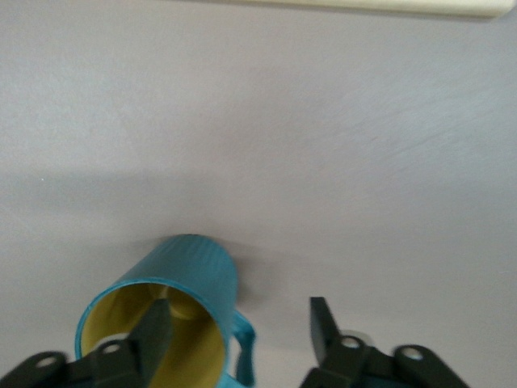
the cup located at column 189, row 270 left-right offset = left 0.033 metres
